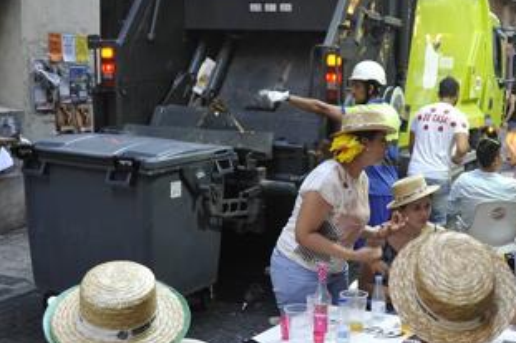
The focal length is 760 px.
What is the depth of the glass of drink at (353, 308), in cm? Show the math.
Opposite edges: (353, 289), (353, 332)
Actual size ~ 19.7 cm
Size in pixels = 332 - 289 = 43 px
Depth = focal length * actual size / size in pixels = 760 * 19.7 / 43 = 348.2 cm
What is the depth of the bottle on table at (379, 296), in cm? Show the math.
Opposite edges: (378, 274), (378, 313)
Actual size ~ 18.4 cm
Size in pixels = 313 - 274 = 39 px
Depth = focal length * actual size / size in pixels = 760 * 18.4 / 39 = 358.6 cm
